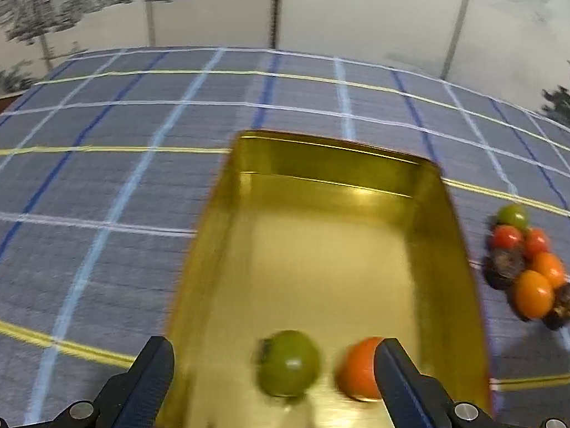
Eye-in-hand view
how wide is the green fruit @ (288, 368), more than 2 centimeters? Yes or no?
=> yes
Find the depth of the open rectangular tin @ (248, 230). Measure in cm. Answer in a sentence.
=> The estimated depth of the open rectangular tin @ (248, 230) from the camera is 26.5 centimeters.
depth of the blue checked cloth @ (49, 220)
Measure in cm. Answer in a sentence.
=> The distance from the camera to the blue checked cloth @ (49, 220) is 26.3 centimeters.
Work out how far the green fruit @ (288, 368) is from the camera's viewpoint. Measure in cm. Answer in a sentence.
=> The camera sees the green fruit @ (288, 368) at a depth of 17.0 centimeters.
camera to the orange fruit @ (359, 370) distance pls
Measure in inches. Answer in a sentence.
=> In this image, the depth of the orange fruit @ (359, 370) is roughly 6.8 inches.
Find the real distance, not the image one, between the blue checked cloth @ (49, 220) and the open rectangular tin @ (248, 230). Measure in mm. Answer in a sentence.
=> The real-world distance between the blue checked cloth @ (49, 220) and the open rectangular tin @ (248, 230) is approximately 187 millimeters.
